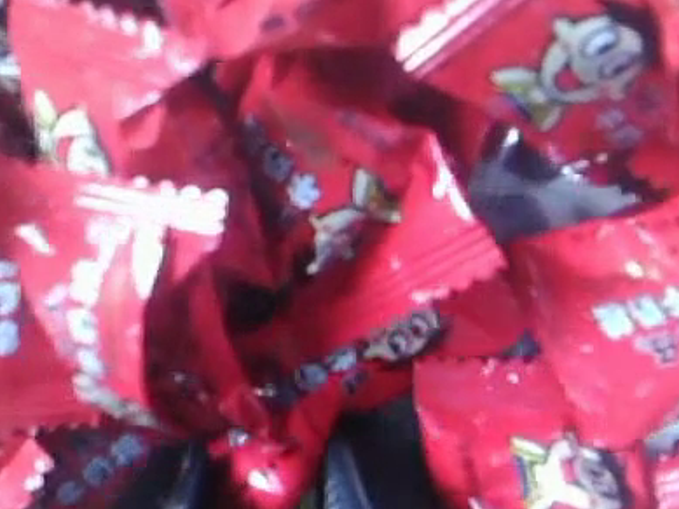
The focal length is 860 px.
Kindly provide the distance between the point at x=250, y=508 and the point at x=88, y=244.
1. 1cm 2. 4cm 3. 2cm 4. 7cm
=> 2
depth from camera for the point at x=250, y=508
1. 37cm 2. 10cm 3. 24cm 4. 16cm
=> 2
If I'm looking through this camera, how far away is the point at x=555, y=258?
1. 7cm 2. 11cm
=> 2
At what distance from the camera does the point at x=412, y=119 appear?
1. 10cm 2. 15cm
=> 1
